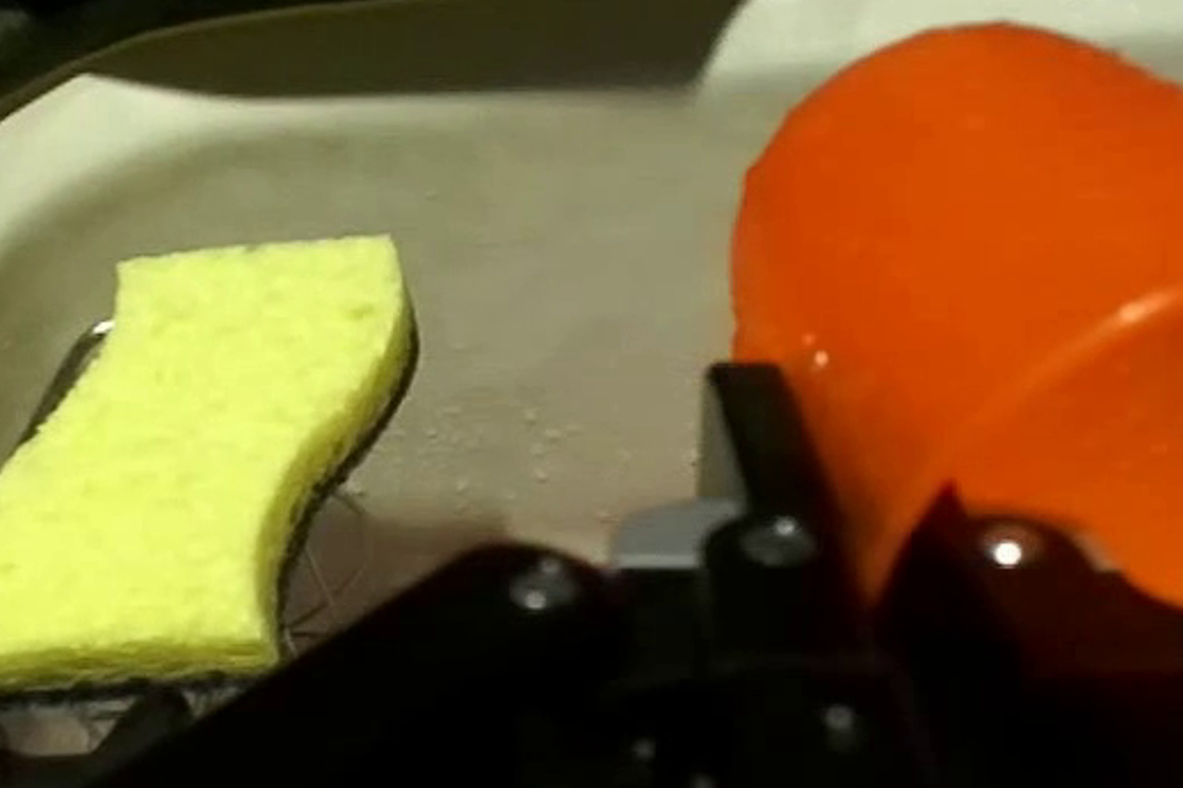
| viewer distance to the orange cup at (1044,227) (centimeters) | 15.0 |
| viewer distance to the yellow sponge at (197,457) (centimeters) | 34.3 |
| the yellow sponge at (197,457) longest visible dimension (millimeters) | 128 |
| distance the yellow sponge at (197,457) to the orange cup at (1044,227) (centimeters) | 22.5 |
